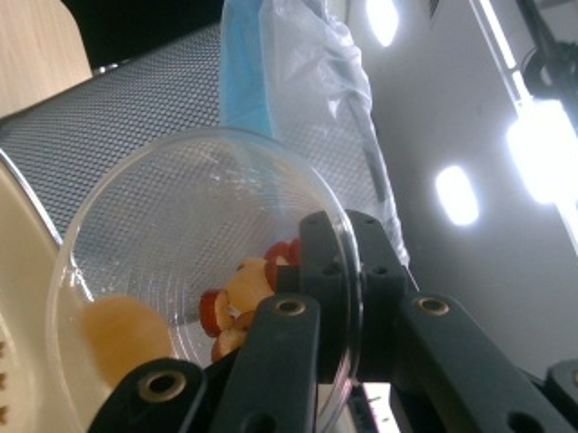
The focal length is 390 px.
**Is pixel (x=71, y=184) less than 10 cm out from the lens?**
no

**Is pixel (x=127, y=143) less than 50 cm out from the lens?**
yes

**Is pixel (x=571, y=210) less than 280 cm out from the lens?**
yes

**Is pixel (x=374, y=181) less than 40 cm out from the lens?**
yes

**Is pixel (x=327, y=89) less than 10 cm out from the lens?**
no

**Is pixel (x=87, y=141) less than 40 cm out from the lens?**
yes

